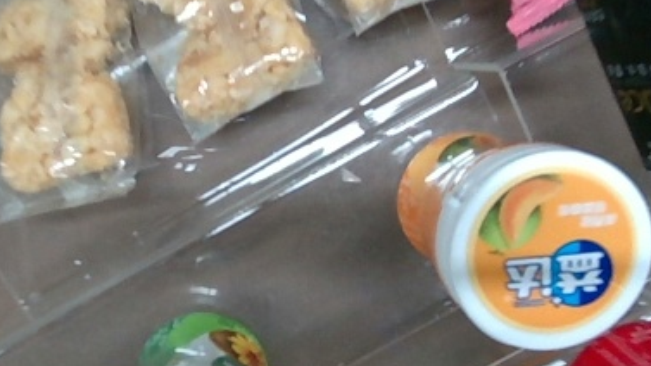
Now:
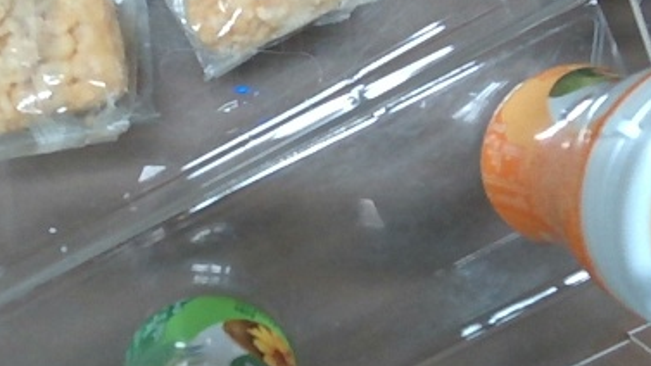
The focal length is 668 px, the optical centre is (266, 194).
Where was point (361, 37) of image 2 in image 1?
[315, 101]
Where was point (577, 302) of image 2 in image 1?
hidden
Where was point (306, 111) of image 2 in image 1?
[273, 162]
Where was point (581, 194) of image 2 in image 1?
[434, 241]
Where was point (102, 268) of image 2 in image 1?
[119, 290]
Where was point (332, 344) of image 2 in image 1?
[308, 345]
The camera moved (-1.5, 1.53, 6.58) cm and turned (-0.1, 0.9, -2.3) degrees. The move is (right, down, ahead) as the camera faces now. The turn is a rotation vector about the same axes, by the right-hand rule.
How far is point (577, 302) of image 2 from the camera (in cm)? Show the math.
In image 1: hidden, so can't triangulate
Depth by eye ≈ 28.7 cm
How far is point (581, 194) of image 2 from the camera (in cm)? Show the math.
In image 1: (434, 241)
Lens distortion: small
Corrected for the turn = (434, 241) rotated by (0.1, -0.9, 2.3) degrees = (421, 246)
Parallax in x = 421 - 581 = -160 px
Pixels from centre = 421 - 266 = 155 px
Depth = (focal length * move right - pixels from centre * move ahead) / parallax = (668 * (-1.5) - 155 * 6.58) / (-160) = (-1002 - 1019.9) / (-160) = -2021.9 / (-160) = 12.6 cm
